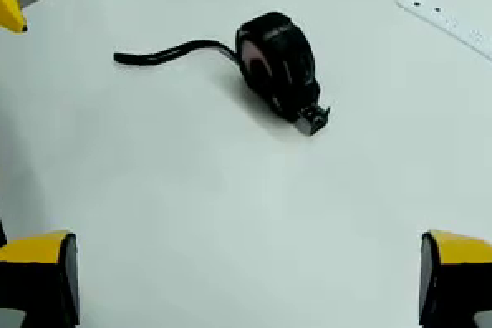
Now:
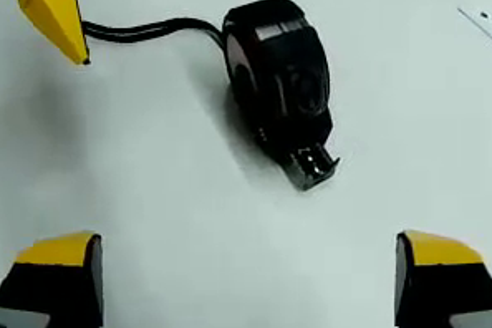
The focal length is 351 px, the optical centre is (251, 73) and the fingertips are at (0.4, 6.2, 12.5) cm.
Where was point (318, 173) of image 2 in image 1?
[317, 120]
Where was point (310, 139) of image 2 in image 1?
[308, 101]
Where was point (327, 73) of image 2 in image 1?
[312, 56]
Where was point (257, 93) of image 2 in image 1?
[271, 76]
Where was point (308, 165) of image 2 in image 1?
[310, 117]
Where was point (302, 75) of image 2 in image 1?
[299, 56]
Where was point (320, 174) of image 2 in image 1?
[319, 121]
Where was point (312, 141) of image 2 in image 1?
[309, 102]
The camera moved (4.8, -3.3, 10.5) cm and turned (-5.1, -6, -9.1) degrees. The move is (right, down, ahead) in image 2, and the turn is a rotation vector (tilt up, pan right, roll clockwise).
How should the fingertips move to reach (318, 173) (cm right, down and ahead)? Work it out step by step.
Match in image 1: (317, 120)
Lens distortion: small
Without the rotation = (317, 120) rotated by (5.1, 6, 9.1) degrees = (349, 102)
Disparity in y = 102 - 173 = -71 px
Pixels from centre = 102 - 73 = 29 px
Depth = (focal length * move down - pixels from centre * move ahead) / disparity = (351 * (-3.3) - 29 * 10.5) / (-71) = (-1158.3 - 304.5) / (-71) = -1462.8 / (-71) = 20.6 cm
Right of the camera ≈ 4.1 cm
Down from the camera ≈ 6.1 cm
From the fingertips = (right, down, depth) - fingertips = (4.1, 6.1, 20.6) - (0.4, 6.2, 12.5) = (3.7, -0.1, 8.1) cm
Is that point where the fingertips would close? no
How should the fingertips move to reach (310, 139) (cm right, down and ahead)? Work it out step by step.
Match in image 1: (308, 101)
Lens distortion: small
Without the rotation = (308, 101) rotated by (5.1, 6, 9.1) degrees = (343, 82)
Disparity in y = 82 - 139 = -57 px
Pixels from centre = 82 - 73 = 9 px
Depth = (focal length * move down - pixels from centre * move ahead) / disparity = (351 * (-3.3) - 9 * 10.5) / (-57) = (-1158.3 - 94.5) / (-57) = -1252.8 / (-57) = 22.0 cm
Right of the camera ≈ 3.8 cm
Down from the camera ≈ 4.3 cm
From the fingertips = (right, down, depth) - fingertips = (3.8, 4.3, 22.0) - (0.4, 6.2, 12.5) = (3.4, -1.9, 9.5) cm
Is that point where the fingertips would close? no
